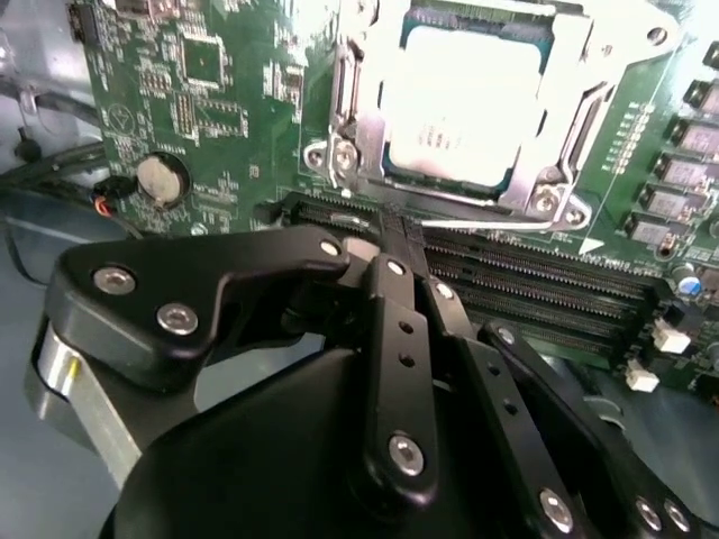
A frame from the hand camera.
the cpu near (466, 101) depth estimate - 13.5 cm
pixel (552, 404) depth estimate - 10.0 cm
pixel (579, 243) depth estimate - 15.6 cm
